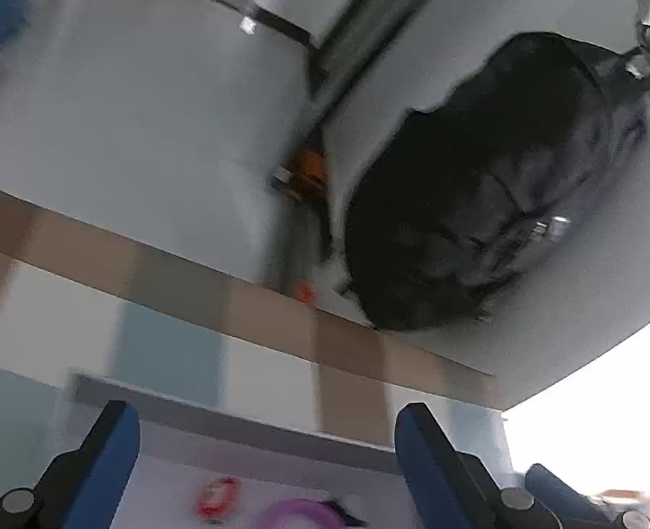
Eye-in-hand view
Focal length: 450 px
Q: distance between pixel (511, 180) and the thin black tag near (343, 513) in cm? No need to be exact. About 37 cm
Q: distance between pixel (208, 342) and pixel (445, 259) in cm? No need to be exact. About 34 cm
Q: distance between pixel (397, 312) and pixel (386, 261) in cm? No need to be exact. About 7 cm
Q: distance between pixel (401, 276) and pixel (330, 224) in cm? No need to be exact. About 59 cm
